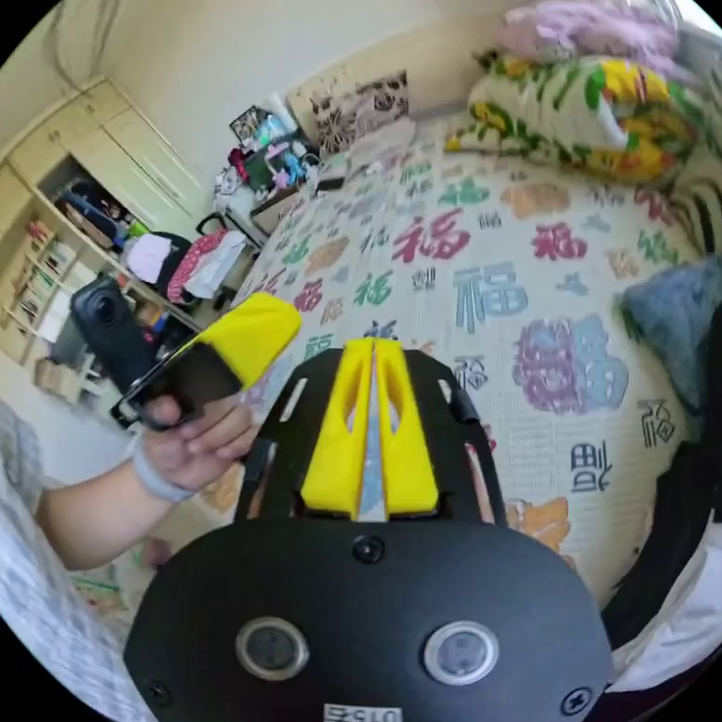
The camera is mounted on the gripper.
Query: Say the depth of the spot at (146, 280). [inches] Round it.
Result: 49
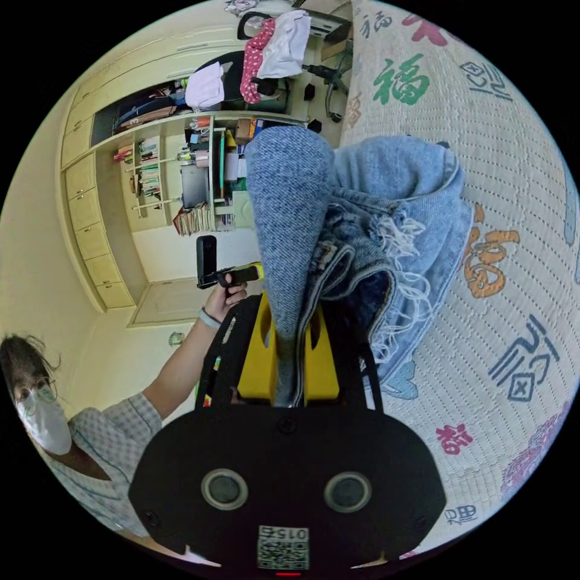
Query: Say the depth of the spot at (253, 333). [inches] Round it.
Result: 3
